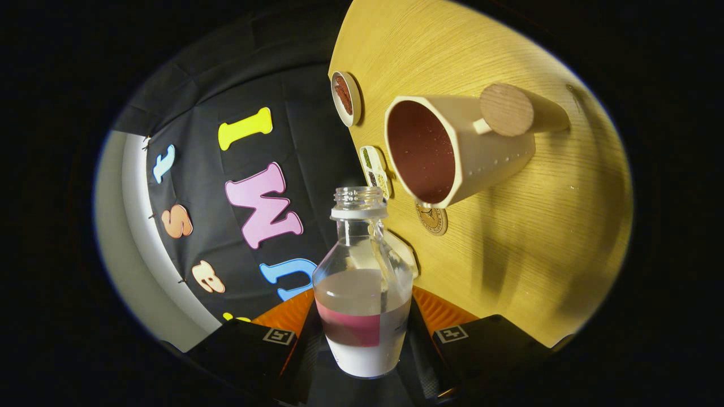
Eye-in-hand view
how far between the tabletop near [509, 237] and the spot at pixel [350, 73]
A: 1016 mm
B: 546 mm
B: 546 mm
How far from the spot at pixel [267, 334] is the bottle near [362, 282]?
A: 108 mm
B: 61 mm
B: 61 mm
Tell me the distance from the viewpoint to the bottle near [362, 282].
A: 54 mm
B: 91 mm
B: 91 mm
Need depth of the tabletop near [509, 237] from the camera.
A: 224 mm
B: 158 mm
B: 158 mm
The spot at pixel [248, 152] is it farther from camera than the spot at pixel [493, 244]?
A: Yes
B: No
A: Yes
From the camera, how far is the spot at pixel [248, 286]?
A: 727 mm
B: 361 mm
A: 727 mm
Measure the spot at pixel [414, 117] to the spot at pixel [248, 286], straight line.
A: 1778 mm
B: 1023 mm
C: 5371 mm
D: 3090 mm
B: 1023 mm
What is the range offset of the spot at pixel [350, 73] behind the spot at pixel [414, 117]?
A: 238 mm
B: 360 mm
A: 238 mm
